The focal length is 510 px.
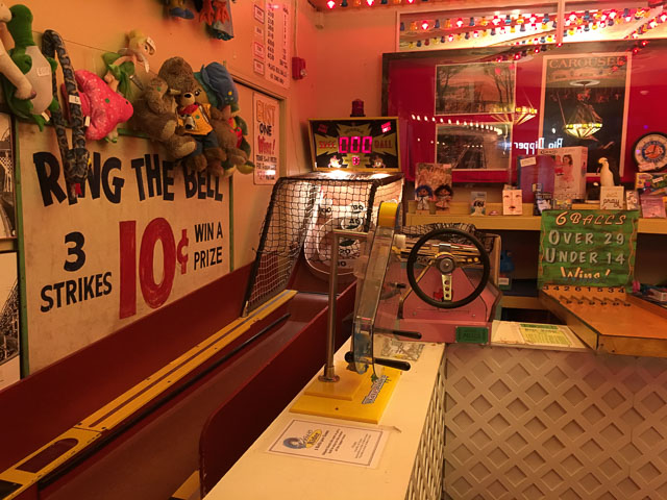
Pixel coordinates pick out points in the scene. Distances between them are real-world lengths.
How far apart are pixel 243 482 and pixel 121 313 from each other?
1273 mm

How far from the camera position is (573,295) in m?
2.22

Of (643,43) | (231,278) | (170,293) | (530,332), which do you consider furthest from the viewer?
(643,43)

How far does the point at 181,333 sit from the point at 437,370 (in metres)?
1.32

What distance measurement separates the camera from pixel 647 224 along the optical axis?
3389mm

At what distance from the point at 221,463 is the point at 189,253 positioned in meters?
1.37

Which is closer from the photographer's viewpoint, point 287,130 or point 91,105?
point 91,105

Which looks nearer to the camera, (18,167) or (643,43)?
(18,167)

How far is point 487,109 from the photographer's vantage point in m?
4.07

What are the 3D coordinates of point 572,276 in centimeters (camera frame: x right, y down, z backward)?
(106, 12, -227)

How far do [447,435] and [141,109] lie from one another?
173 cm

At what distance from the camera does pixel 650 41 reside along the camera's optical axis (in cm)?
375

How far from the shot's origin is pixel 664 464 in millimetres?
1741

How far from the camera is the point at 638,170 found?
383 centimetres

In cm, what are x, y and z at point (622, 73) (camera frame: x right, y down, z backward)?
(217, -133, -384)

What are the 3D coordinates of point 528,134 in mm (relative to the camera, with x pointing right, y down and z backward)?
(1536, -905, -4012)

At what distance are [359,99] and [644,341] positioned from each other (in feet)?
10.9

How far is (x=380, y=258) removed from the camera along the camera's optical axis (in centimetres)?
133

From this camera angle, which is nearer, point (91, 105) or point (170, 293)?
point (91, 105)

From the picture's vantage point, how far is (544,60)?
3963 millimetres

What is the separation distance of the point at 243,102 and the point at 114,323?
1670mm

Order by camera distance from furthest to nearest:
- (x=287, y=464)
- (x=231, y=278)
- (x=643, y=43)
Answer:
(x=643, y=43), (x=231, y=278), (x=287, y=464)

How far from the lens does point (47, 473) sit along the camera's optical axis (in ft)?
4.84
